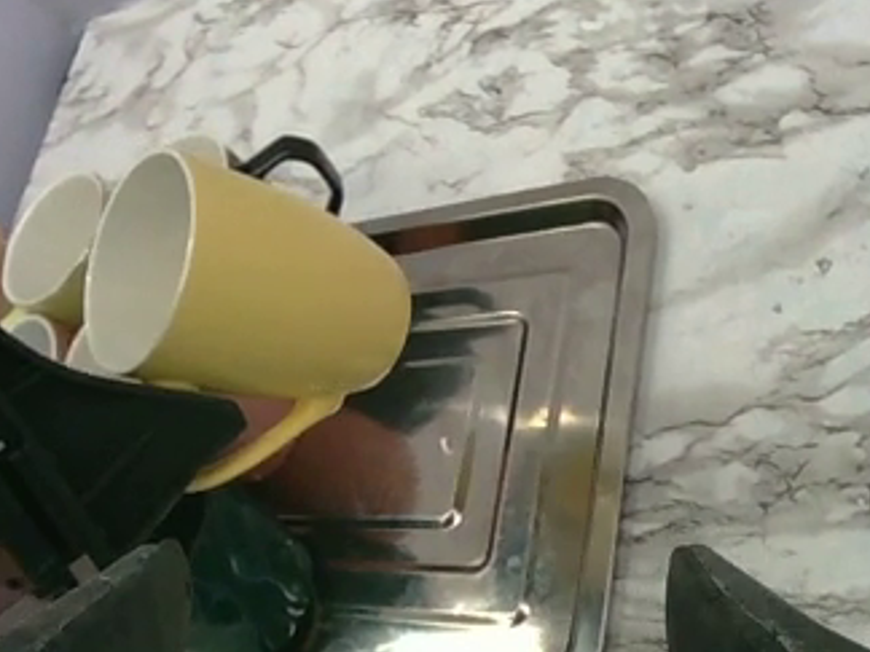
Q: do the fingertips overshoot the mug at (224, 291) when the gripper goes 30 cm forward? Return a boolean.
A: True
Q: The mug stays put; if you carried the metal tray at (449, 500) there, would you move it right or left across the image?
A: Left
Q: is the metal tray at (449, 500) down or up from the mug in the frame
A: Down
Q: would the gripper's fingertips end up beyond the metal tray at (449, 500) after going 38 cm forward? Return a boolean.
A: True
